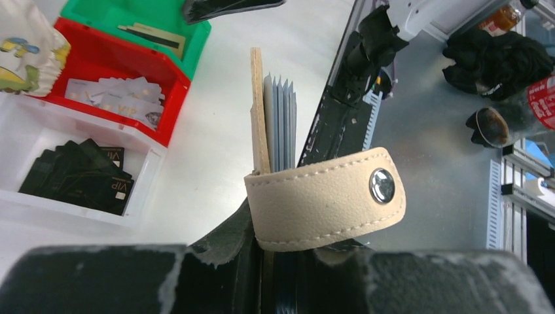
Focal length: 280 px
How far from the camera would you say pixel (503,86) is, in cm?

73.5 centimeters

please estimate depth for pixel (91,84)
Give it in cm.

42.2 centimeters

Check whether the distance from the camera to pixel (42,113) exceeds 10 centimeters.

Yes

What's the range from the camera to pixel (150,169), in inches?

15.5 inches

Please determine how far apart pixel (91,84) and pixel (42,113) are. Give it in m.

0.093 meters

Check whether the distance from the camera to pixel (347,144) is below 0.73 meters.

Yes

